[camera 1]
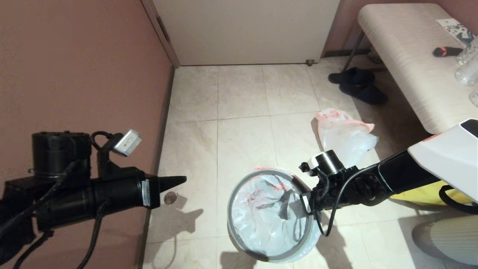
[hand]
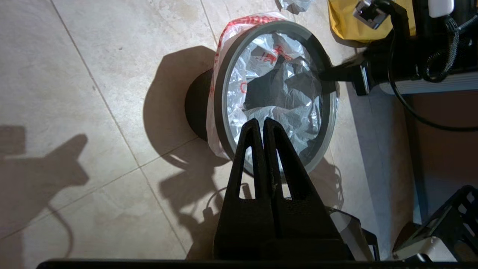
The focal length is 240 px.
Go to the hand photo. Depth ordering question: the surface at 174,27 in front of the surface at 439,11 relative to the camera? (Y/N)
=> N.
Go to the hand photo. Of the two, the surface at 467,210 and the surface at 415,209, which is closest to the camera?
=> The surface at 467,210.
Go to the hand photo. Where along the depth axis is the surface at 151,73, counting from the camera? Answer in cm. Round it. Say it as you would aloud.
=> Fifty-six centimetres.
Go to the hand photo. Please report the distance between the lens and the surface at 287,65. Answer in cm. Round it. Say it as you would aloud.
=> Forty-five centimetres.
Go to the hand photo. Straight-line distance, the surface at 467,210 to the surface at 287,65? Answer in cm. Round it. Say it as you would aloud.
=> Forty-nine centimetres.
